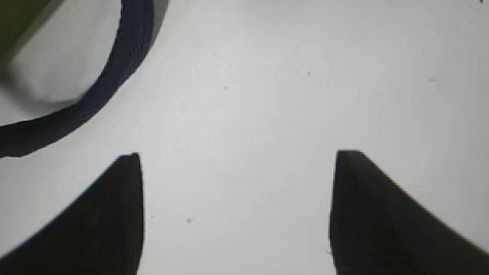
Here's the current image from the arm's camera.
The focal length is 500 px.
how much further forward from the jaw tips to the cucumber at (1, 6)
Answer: Approximately 3.6 inches.
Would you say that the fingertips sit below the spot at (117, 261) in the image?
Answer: No.
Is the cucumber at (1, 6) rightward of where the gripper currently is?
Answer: No.
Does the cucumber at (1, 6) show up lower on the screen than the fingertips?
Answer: No.
